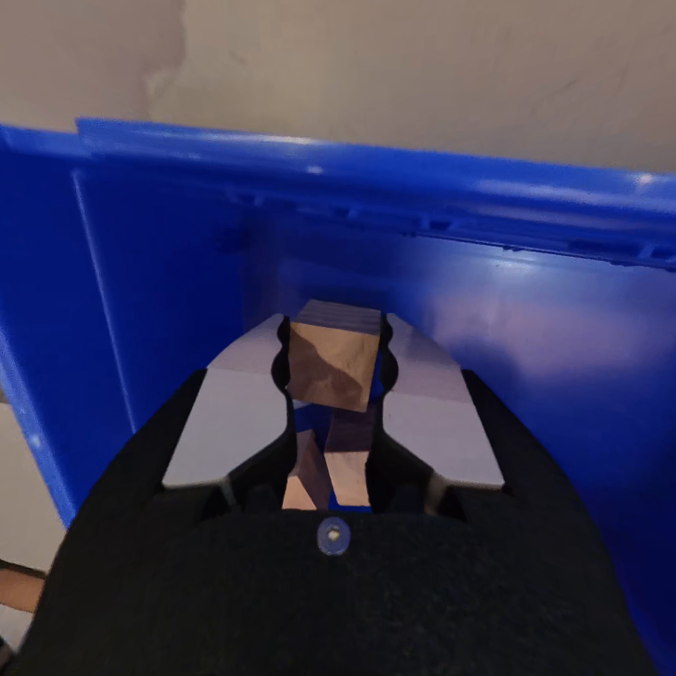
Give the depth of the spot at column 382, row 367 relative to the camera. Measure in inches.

4.1 in

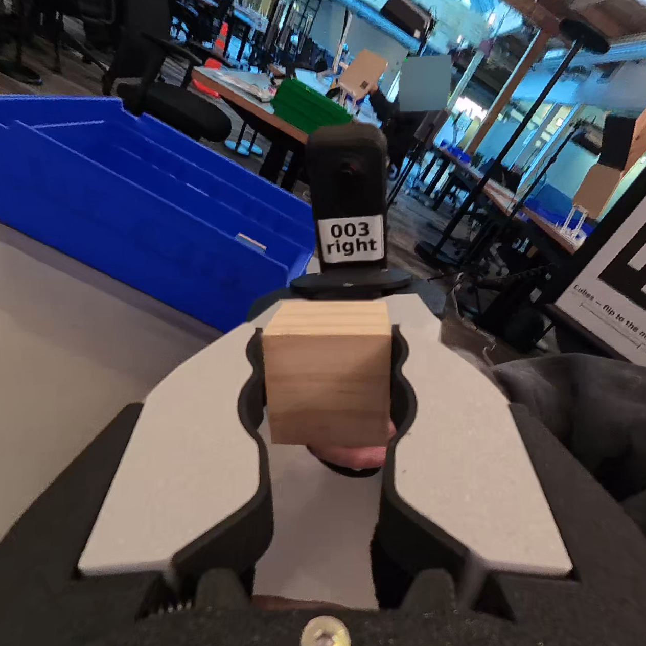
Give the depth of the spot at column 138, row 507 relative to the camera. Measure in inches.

2.7 in

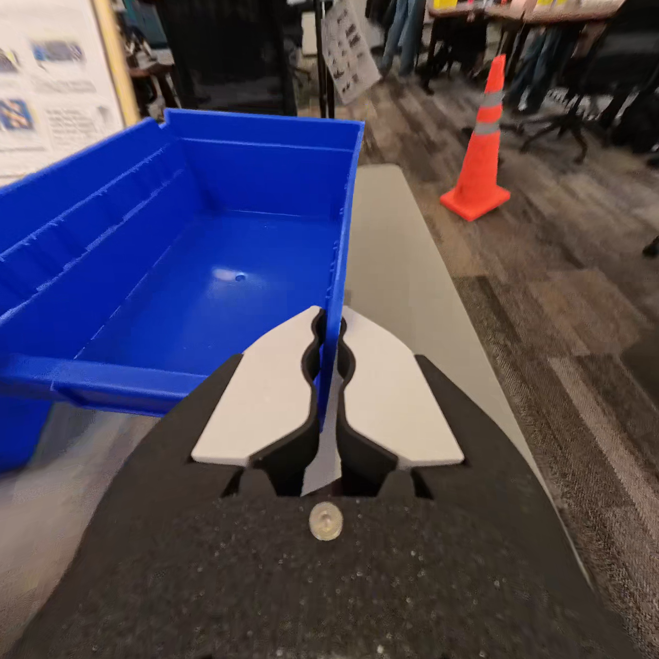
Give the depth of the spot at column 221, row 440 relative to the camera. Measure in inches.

2.6 in

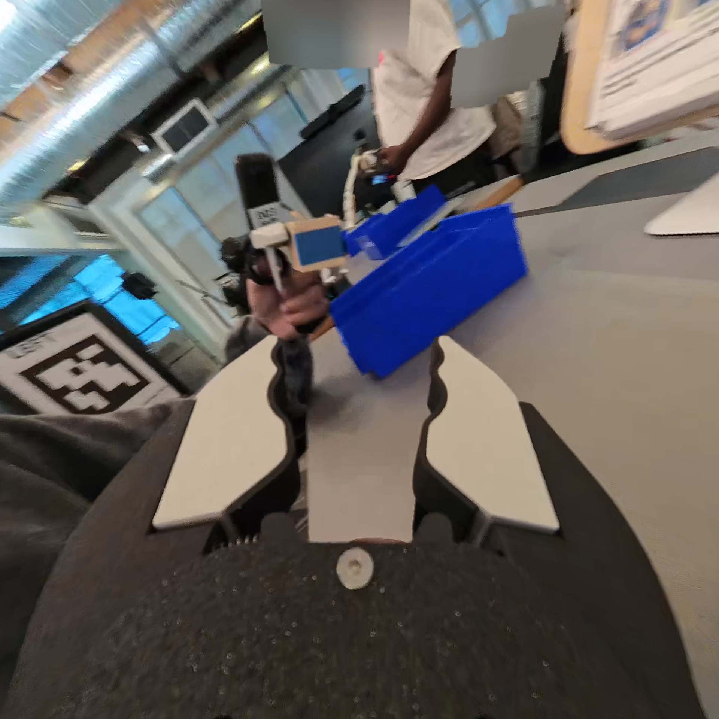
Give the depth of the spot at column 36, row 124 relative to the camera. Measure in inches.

97.3 in

